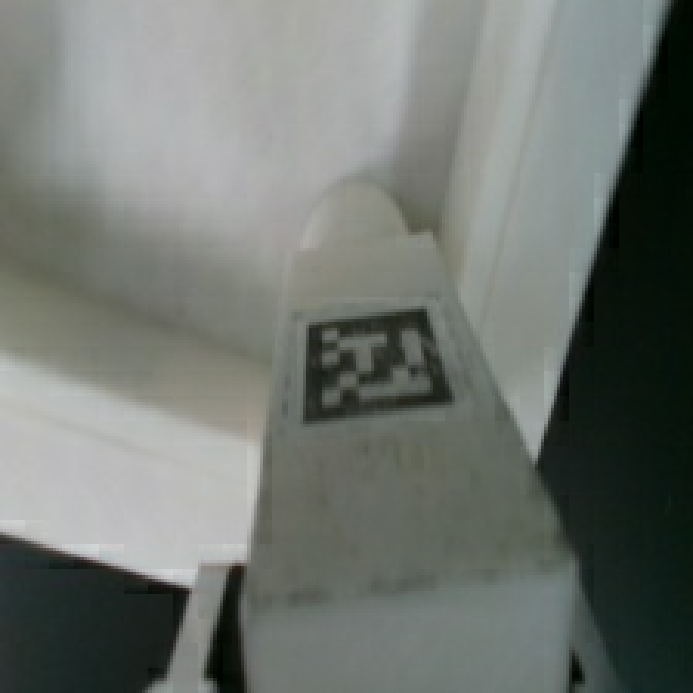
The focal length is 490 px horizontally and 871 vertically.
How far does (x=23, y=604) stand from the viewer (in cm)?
15.9

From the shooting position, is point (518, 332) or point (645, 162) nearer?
point (518, 332)

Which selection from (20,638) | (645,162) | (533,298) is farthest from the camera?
(20,638)

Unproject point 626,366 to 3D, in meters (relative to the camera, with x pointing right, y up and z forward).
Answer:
(0.082, -0.004, 0.147)

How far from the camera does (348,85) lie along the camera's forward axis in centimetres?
12.4

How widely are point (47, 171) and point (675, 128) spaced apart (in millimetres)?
165

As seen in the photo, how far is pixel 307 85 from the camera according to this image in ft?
0.406

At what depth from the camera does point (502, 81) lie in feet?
0.335

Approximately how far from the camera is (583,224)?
0.107 m

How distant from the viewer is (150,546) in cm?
12.1

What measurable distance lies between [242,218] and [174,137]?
2.0 cm

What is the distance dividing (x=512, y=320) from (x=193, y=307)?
84mm

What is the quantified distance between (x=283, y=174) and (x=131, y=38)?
0.040m

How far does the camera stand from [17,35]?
11.8 cm

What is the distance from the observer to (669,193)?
13.5 centimetres

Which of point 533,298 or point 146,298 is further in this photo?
point 146,298

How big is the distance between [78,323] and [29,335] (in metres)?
0.012

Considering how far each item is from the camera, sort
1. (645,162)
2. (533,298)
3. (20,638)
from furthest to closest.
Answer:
(20,638)
(645,162)
(533,298)

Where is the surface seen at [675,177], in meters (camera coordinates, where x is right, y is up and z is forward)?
(0.089, 0.025, 0.134)

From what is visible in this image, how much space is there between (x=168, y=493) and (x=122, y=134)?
0.173ft

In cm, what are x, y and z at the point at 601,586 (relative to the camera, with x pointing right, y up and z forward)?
(8.5, -4.7, 16.7)

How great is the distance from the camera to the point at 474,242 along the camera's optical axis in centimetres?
10.7
